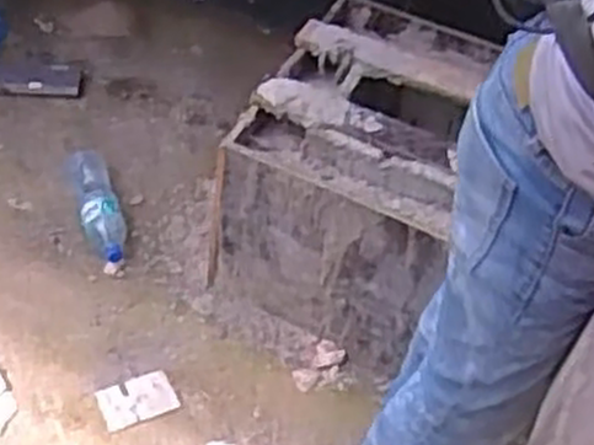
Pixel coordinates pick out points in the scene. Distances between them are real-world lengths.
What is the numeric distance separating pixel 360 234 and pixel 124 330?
476mm

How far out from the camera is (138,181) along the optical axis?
203.4 cm

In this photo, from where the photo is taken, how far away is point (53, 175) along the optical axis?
1921 mm

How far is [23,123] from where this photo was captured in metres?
2.064

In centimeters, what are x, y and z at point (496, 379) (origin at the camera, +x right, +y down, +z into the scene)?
(20.0, 16.1, 105.7)

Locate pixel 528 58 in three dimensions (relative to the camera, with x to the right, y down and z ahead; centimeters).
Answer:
(21.0, -15.3, 94.5)

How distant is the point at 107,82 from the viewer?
2.146 m

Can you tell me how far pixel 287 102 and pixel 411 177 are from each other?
0.235m

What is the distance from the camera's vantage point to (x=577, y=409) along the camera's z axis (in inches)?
35.52

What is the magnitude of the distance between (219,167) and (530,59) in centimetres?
76.0

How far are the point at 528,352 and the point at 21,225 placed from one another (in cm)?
113.9

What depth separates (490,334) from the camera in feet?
3.376

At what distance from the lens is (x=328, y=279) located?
1.673 metres

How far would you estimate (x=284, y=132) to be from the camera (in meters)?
1.655

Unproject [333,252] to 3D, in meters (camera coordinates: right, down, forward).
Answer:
(0.054, 0.048, 1.624)

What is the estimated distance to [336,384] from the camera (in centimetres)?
172.8

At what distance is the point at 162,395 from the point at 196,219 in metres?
0.408
